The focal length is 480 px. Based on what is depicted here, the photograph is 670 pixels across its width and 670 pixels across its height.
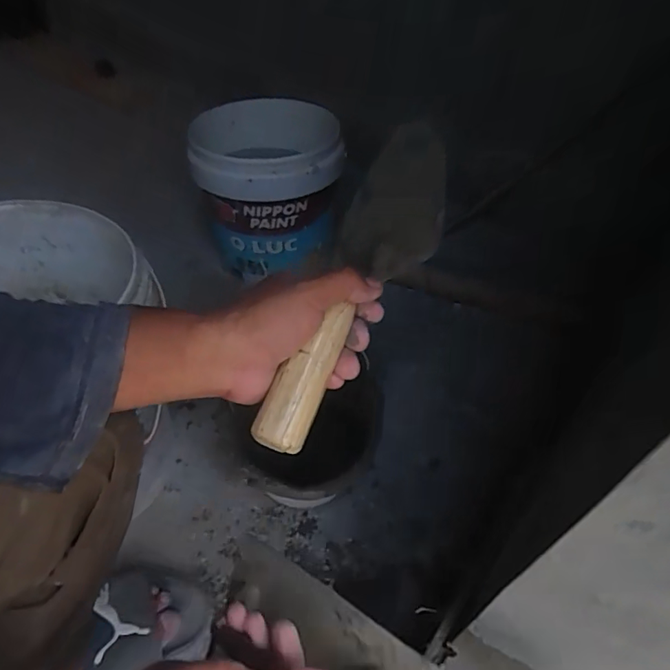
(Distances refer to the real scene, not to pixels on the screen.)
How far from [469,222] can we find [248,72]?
2.046ft

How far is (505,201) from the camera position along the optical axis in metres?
1.072

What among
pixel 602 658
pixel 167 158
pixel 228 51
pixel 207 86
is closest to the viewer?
pixel 602 658

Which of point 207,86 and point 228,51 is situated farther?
point 207,86

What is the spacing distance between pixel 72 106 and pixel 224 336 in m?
1.795

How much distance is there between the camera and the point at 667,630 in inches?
9.10

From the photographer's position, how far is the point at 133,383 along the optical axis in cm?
28.2

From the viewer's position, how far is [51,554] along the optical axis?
32.7 centimetres

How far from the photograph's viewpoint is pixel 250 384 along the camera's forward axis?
293 millimetres

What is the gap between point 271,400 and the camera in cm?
29.6

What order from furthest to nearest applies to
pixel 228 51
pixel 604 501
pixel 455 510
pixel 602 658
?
pixel 228 51, pixel 455 510, pixel 602 658, pixel 604 501

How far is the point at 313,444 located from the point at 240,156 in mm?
501

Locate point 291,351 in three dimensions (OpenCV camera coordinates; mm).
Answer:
(-27, 10, 294)

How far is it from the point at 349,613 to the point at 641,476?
0.747 feet

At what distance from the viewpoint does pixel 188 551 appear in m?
0.684

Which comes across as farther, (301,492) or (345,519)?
(345,519)

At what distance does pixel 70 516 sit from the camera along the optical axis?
1.054 feet

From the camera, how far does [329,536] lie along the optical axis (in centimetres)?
70.1

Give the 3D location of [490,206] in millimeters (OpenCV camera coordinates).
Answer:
(351, -289, 1088)

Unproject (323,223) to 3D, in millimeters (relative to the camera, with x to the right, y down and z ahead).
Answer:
(-21, -208, 905)

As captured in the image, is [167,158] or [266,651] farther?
[167,158]

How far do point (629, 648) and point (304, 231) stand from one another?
0.786 meters

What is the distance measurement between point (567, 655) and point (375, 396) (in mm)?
369
